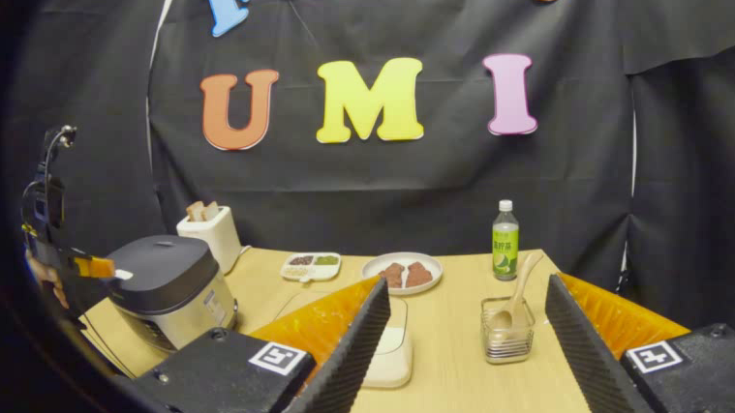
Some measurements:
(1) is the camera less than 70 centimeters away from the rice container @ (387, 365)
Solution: Yes
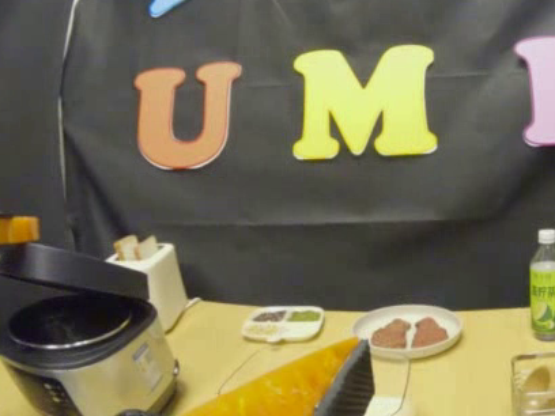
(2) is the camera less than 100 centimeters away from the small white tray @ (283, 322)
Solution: Yes
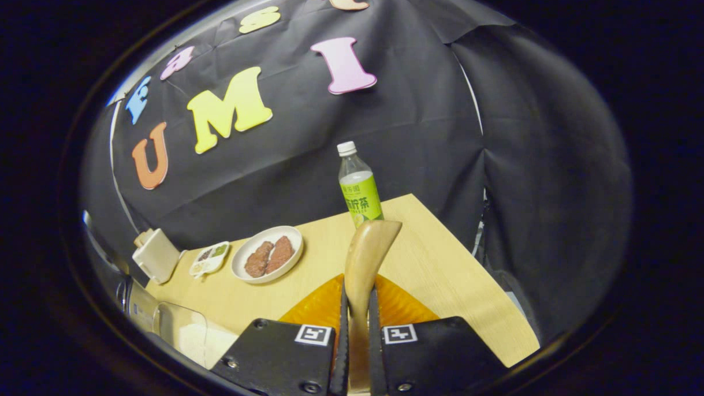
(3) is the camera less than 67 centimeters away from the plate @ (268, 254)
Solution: Yes
